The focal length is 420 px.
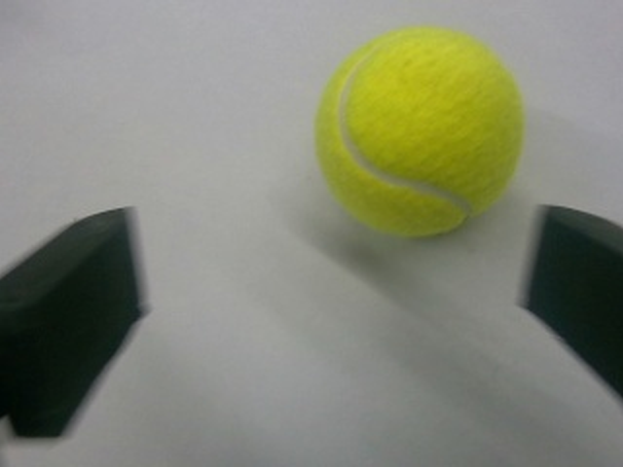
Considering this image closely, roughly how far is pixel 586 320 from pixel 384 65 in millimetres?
77

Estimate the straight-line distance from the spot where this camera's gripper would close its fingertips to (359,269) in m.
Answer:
0.046

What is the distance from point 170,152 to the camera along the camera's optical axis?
203 millimetres

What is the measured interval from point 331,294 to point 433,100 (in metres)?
0.077

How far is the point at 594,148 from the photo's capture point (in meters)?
0.161

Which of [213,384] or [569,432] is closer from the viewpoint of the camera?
[569,432]

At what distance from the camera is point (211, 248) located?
17.4 centimetres

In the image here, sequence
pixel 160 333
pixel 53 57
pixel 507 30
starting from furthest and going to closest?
pixel 53 57, pixel 507 30, pixel 160 333

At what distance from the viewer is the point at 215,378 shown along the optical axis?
14.9 centimetres

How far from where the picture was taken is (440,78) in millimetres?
109

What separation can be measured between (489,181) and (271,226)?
86 millimetres

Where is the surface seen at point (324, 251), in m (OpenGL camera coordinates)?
(0.005, -0.007, -0.163)

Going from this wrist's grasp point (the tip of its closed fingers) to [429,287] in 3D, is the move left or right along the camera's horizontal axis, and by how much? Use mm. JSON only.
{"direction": "right", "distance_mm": 35}

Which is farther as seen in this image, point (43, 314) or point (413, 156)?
point (413, 156)

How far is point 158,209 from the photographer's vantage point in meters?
0.189

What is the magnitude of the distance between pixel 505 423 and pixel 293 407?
0.065m

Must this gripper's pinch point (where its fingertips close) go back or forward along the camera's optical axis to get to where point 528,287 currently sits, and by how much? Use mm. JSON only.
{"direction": "back", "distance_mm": 22}

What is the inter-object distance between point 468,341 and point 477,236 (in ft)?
0.127

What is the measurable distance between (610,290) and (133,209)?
179 mm

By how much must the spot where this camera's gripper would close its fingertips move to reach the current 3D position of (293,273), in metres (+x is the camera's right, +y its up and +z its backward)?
(-0.014, -0.009, -0.049)

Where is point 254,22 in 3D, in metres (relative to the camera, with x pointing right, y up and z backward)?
(-0.032, 0.118, -0.235)

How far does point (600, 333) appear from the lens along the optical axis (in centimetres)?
7.5

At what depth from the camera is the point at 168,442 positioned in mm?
142

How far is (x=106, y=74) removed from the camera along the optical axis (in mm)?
241

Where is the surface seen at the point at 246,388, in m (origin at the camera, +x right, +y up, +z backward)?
(-0.022, -0.053, -0.145)

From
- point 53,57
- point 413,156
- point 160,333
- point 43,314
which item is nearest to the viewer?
point 43,314
